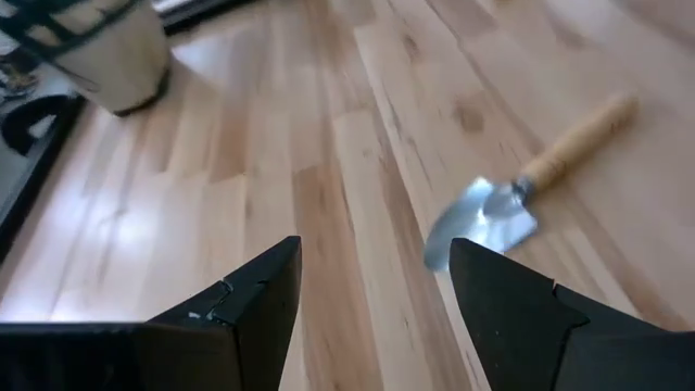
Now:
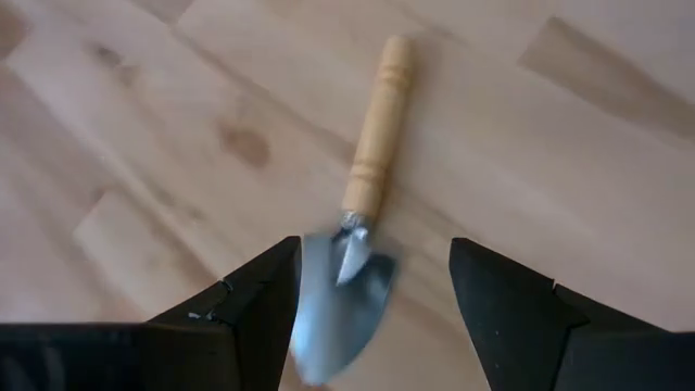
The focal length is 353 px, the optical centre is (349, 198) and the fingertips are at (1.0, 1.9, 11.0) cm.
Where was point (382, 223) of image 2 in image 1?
[538, 201]
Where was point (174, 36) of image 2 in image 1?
[458, 48]
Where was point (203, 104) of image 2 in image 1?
[452, 86]
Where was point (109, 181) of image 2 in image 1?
[369, 103]
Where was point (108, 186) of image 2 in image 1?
[367, 105]
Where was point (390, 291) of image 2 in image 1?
[520, 242]
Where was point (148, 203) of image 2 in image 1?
[385, 124]
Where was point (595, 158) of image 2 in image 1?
out of view
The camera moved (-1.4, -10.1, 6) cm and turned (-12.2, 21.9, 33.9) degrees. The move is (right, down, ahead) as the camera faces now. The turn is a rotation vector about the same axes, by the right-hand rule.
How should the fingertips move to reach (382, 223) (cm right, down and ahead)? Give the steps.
In image 1: (538, 201)
Lens distortion: small
Without the rotation = (538, 201) rotated by (12.2, -21.9, -33.9) degrees = (350, 69)
Disparity in y = 69 − 223 = -154 px
Pixels from centre = 69 − 198 = -129 px
Depth = (focal length × move down − pixels from centre × move ahead) / disparity = (353 × (-10.1) − (-129) × 6) / (-154) = (-3565.3 − (-774)) / (-154) = -2791.3 / (-154) = 18.1 cm
Right of the camera = (x − centre x) × depth / focal length = (382 − 349) × 18.1 / 353 = 1.7 cm
Down from the camera = (y − centre y) × depth / focal length = (223 − 198) × 18.1 / 353 = 1.3 cm
From the fingertips = (right, down, depth) − fingertips = (1.7, 1.3, 18.1) − (1.0, 1.9, 11.0) = (0.7, -0.6, 7.1) cm
Between the fingers? no
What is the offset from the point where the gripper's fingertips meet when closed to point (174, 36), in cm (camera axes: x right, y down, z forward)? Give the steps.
In image 1: (458, 48)
Lens distortion: small
Without the rotation = (458, 48) rotated by (12.2, -21.9, -33.9) degrees = (192, -50)
Disparity in y = -50 − 36 = -86 px
Pixels from centre = -50 − 198 = -248 px
Depth = (focal length × move down − pixels from centre × move ahead) / disparity = (353 × (-10.1) − (-248) × 6) / (-86) = (-3565.3 − (-1488)) / (-86) = -2077.3 / (-86) = 24.2 cm
Right of the camera ≈ -12.2 cm
Down from the camera ≈ -11.3 cm
From the fingertips = (right, down, depth) − fingertips = (-12.2, -11.3, 24.2) − (1.0, 1.9, 11.0) = (-13.2, -13.2, 13.2) cm
Between the fingers? no
